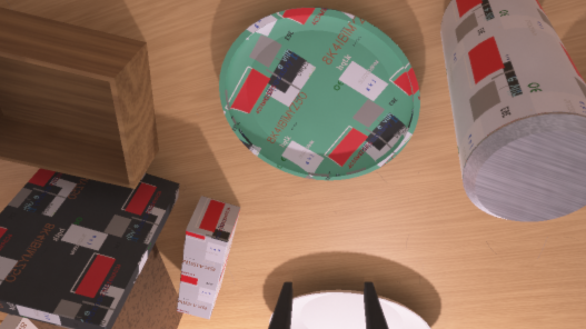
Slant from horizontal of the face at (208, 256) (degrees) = 0
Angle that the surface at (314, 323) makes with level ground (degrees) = 0
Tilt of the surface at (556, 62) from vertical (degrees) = 0
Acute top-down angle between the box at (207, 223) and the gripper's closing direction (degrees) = 72
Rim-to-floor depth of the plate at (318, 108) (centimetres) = 0.8
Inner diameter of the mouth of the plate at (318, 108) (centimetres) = 12.9
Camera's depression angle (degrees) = 47
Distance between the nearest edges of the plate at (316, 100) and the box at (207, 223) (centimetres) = 7.3
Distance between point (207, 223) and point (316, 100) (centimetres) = 15.0
